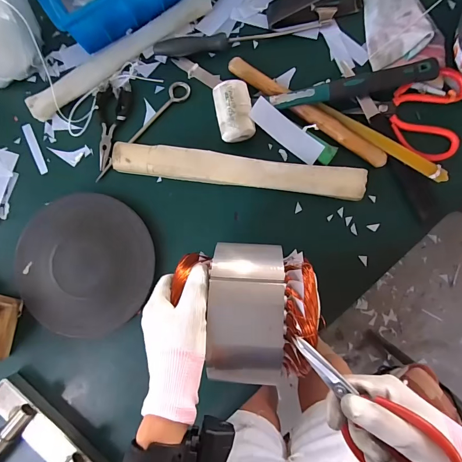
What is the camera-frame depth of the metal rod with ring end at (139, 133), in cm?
47.0
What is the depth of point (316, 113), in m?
0.434
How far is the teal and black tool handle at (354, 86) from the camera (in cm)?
43.0
